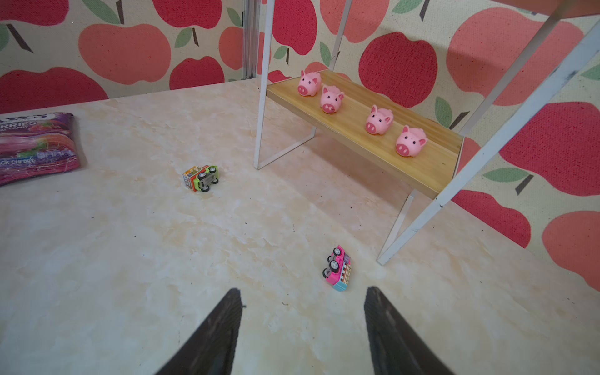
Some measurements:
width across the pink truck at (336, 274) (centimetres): 3.4
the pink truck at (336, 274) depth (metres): 0.291
